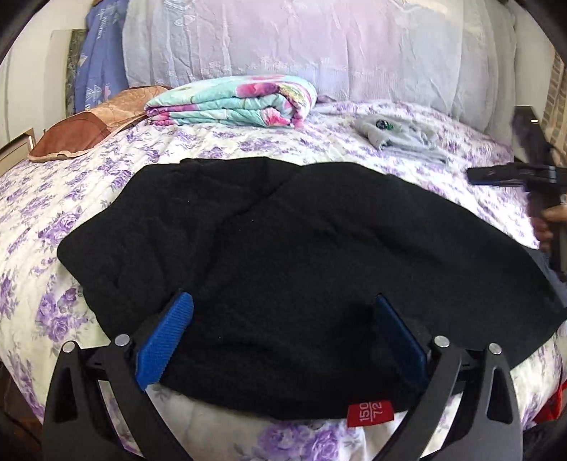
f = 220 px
Q1. how far away is the floral bed near (x=320, y=145) from the camera in this shot
(Unit: millimeters) Say it as you would aloud.
A1. Three hundred ninety-two millimetres

Q2. So how far away from us is the point at (x=364, y=57) in this picture (millimeters)? Say it as you would aloud.
A2. Six hundred twelve millimetres

Q3. Which of the point at (x=272, y=153) and the point at (x=359, y=85) is at the greater distance from the camera?
A3. The point at (x=359, y=85)

Q4. What's the camera depth reading for the point at (x=246, y=245) (millimeters)? Say it as you would aloud.
A4. One hundred twenty-five millimetres

Q5. closer one? the point at (x=283, y=62) / the point at (x=342, y=147)
A5. The point at (x=342, y=147)

Q6. Roughly how far is the floral bed near (x=320, y=145) from the point at (x=246, y=245) in the actual scene (millimeters)? Say it as you would aloud.
A6. Three hundred twenty-nine millimetres

Q7. camera to the point at (x=409, y=173) distance pls
(Unit: millimeters) Say it as you would aloud.
A7. Three hundred sixty-nine millimetres

